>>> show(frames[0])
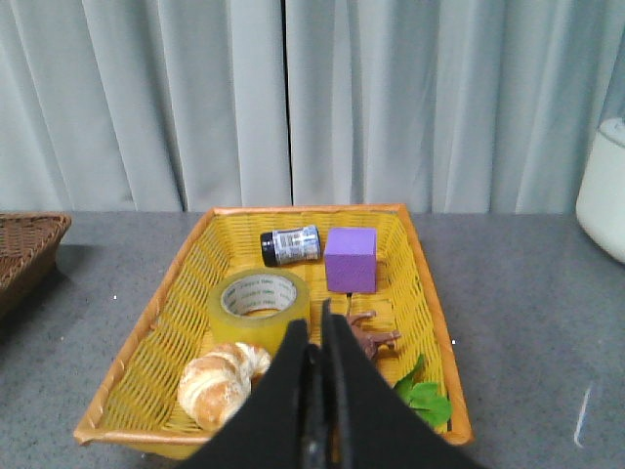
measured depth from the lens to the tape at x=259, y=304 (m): 0.569
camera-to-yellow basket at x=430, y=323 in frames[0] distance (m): 0.464
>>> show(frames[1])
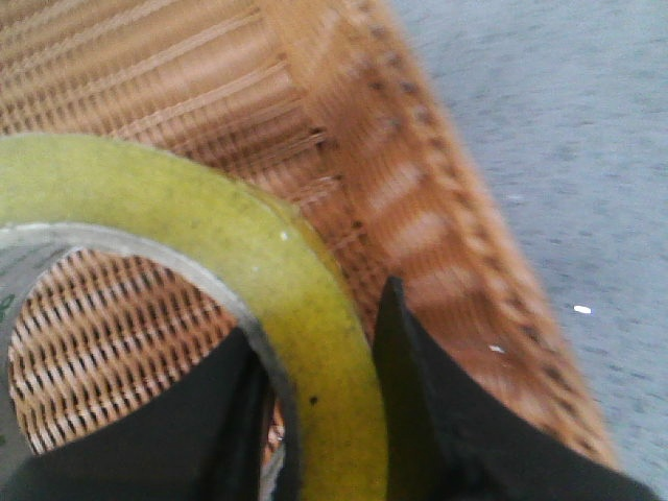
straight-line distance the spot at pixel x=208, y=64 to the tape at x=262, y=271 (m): 0.170
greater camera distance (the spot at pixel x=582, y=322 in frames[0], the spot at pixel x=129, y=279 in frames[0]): spot at pixel x=129, y=279 in frames[0]
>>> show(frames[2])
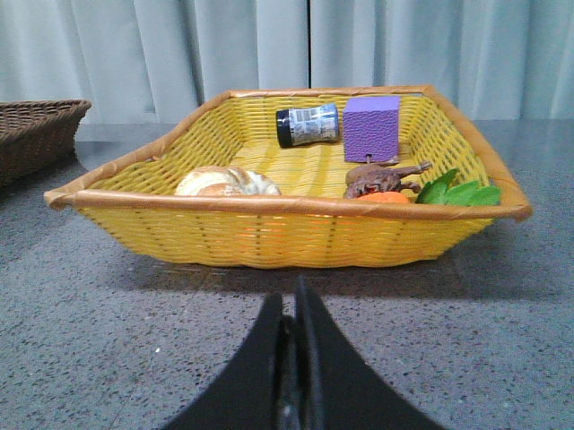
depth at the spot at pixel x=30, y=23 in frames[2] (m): 0.783
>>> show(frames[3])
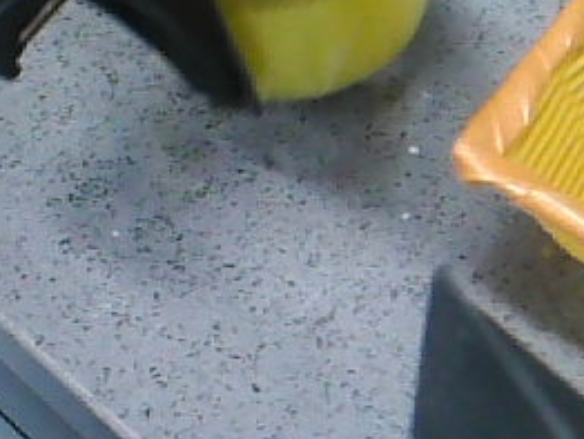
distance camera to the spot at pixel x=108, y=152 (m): 0.405
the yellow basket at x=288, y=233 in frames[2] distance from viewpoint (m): 0.271
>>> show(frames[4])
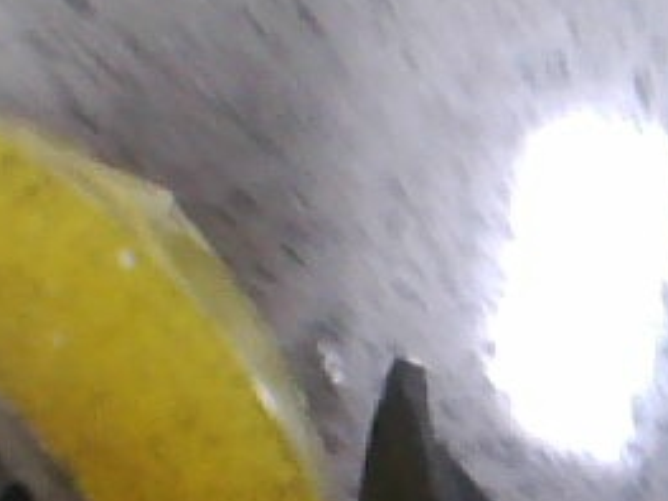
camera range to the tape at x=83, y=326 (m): 0.091
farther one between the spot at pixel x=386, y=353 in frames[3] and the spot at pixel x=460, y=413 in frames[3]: spot at pixel x=386, y=353 in frames[3]
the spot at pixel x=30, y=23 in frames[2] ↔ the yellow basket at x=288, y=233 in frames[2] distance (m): 0.758
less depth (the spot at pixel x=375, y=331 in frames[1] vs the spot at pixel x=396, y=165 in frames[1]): spot at pixel x=375, y=331 in frames[1]
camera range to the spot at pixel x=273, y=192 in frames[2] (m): 0.380
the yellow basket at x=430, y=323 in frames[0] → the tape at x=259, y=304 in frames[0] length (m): 0.205
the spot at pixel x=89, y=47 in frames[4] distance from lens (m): 0.164
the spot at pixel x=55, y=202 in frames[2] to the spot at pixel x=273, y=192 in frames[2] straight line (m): 0.170
